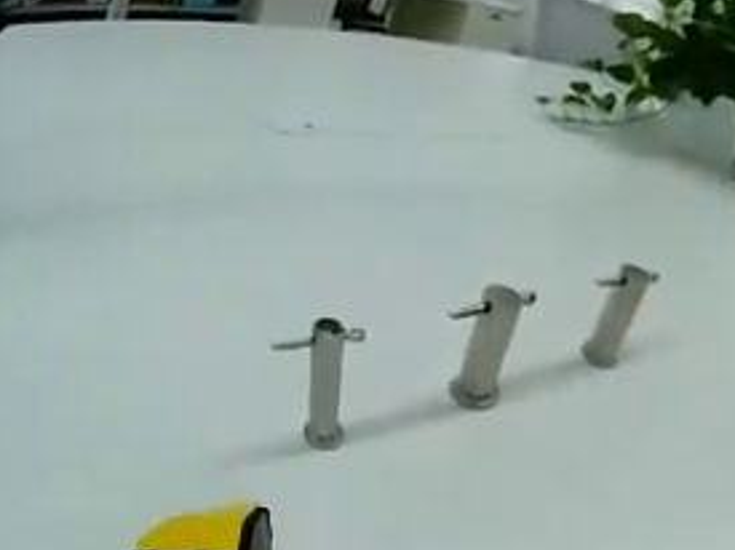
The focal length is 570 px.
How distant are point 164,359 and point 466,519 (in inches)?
6.76

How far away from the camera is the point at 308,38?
100.8 cm

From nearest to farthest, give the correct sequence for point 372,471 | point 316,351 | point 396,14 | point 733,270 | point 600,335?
point 316,351 < point 372,471 < point 600,335 < point 733,270 < point 396,14

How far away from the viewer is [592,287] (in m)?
0.41

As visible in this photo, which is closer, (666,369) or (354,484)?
(354,484)

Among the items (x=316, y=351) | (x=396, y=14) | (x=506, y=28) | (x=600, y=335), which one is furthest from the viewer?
(x=396, y=14)

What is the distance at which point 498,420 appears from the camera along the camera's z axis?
0.925 ft

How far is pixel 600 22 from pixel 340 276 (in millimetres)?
1428

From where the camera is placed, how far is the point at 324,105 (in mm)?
673

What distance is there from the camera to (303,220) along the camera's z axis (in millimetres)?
430

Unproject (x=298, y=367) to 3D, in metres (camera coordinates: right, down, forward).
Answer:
(-0.039, 0.048, 0.299)

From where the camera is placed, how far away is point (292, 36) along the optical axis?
1.01 m

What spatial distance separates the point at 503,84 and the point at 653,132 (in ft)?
0.96

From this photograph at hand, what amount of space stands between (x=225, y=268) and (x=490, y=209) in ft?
0.83

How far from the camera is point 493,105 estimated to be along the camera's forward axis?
0.83m

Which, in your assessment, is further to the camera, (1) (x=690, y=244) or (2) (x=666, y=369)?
(1) (x=690, y=244)

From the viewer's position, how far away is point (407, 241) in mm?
425

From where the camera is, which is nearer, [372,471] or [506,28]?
[372,471]

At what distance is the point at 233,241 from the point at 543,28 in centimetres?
129.8

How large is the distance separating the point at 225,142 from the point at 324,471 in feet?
1.23

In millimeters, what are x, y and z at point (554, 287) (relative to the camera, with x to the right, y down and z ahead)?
(138, 9, 402)

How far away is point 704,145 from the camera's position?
0.82m

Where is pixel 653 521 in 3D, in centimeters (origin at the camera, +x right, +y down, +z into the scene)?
(12.8, 12.2, 22.7)
